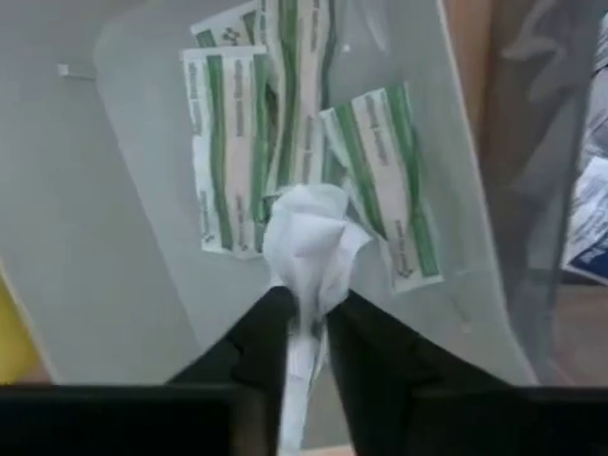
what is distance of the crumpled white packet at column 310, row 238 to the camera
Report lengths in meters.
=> It's about 0.109 m away.
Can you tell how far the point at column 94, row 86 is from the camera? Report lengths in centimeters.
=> Somewhere near 17.0 cm.
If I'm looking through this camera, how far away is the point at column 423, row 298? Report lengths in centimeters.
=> Close to 18.1 cm.
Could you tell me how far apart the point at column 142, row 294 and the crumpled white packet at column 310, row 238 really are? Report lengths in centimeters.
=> roughly 10.8 cm
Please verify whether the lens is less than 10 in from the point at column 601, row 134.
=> Yes.
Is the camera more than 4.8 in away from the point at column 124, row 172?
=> Yes.
